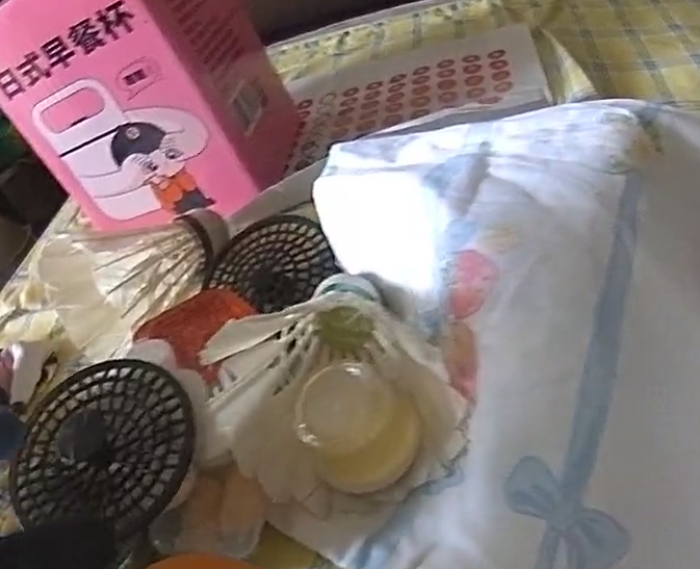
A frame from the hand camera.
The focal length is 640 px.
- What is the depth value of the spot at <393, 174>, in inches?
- 8.3 in.
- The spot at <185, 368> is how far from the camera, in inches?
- 8.2 in.
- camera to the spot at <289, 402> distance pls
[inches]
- 6.9 in.
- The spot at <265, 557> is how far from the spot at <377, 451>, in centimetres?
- 4.7 cm.
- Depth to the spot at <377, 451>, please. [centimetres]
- 16.9 cm.
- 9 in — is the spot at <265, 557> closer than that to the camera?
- Yes.
